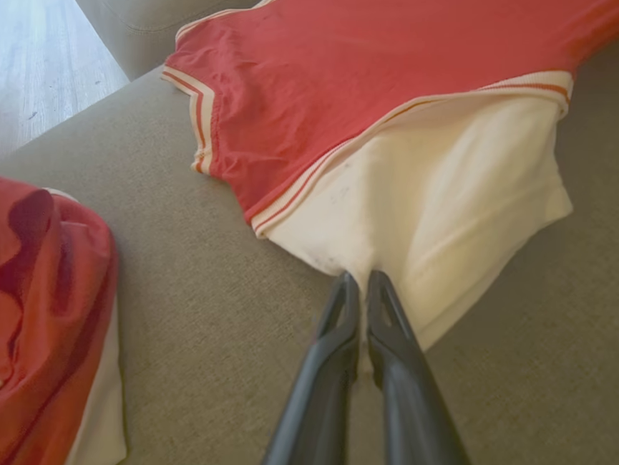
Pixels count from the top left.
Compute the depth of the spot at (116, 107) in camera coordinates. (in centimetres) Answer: 31.5 centimetres
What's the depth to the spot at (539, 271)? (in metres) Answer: 0.147 metres
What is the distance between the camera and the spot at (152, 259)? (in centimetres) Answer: 20.5 centimetres
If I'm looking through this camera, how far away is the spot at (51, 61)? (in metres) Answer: 1.291 metres
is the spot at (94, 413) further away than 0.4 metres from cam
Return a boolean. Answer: False
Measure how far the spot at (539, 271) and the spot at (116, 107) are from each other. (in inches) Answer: 13.3 inches
